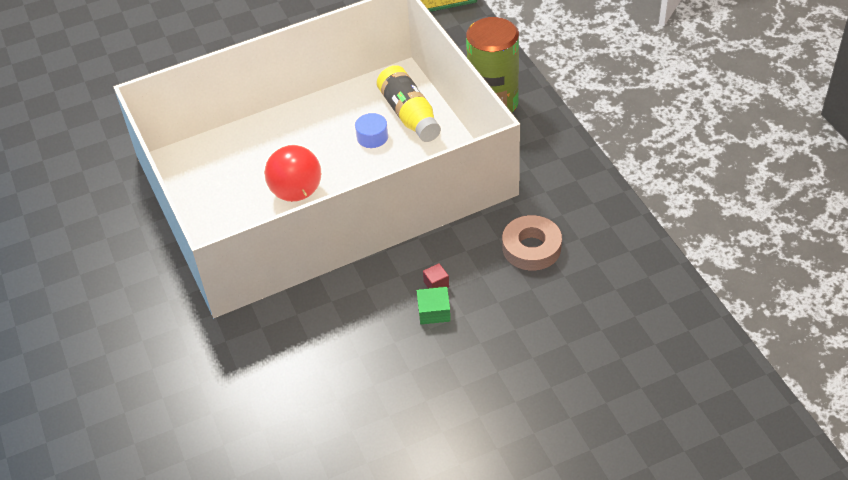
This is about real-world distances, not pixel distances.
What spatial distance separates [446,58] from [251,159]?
0.28m

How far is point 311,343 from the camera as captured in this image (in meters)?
1.32

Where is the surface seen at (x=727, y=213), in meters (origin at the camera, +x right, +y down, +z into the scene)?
(0.637, -0.056, 2.477)

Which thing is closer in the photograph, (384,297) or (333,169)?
(384,297)

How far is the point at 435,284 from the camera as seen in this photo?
1346 mm

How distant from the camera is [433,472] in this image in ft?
3.96

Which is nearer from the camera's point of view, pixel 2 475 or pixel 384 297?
pixel 2 475

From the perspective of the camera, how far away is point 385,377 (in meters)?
1.29

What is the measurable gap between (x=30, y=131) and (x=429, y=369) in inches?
26.28

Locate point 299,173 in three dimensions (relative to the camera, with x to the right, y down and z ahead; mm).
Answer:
(-149, -80, 1412)

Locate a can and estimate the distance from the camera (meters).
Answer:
[496,56], 1.458 meters

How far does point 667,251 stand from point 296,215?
0.44m

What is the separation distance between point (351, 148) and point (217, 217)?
0.20 meters

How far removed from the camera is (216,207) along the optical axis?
146.2cm

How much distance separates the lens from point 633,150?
8.571ft

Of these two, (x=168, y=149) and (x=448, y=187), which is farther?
(x=168, y=149)

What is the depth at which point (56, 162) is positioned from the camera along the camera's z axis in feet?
5.03

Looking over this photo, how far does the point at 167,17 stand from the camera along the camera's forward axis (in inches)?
67.70
